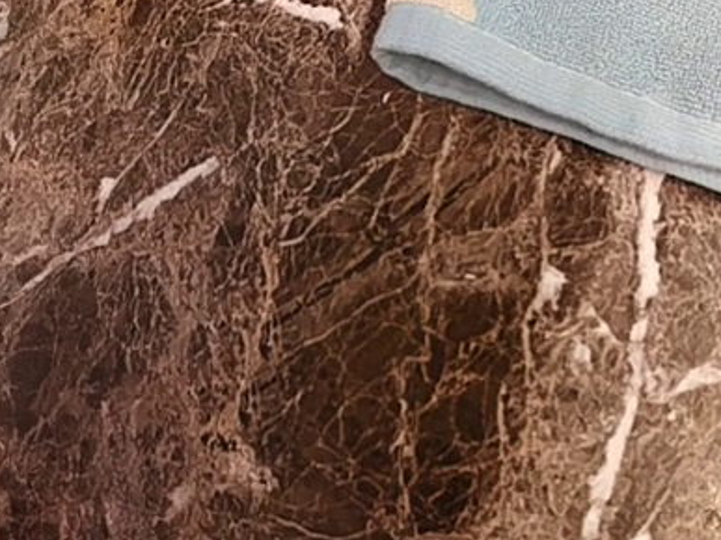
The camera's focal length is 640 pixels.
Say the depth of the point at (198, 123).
The depth is 7.4 inches.

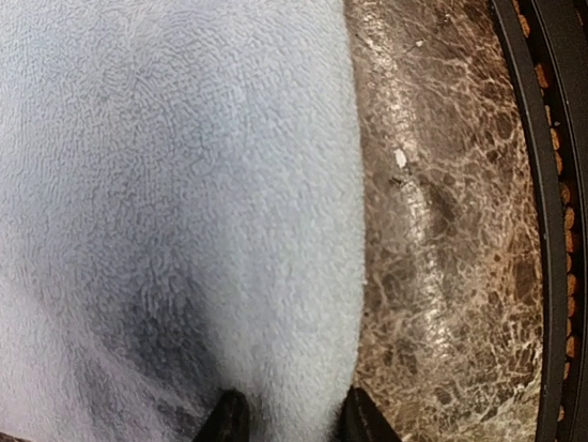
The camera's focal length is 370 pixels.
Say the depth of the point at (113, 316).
The depth is 3.4 inches.

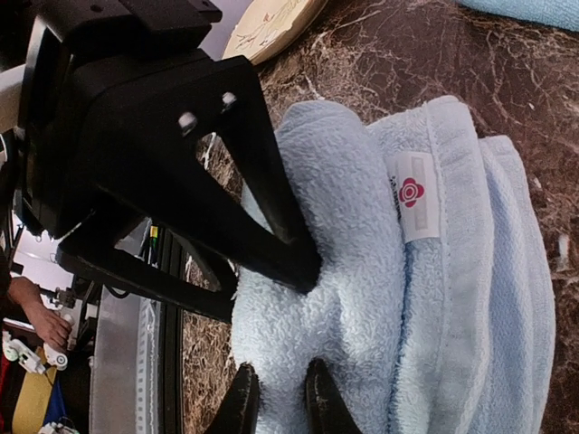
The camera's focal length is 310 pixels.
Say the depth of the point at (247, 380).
The depth is 3.0 inches.

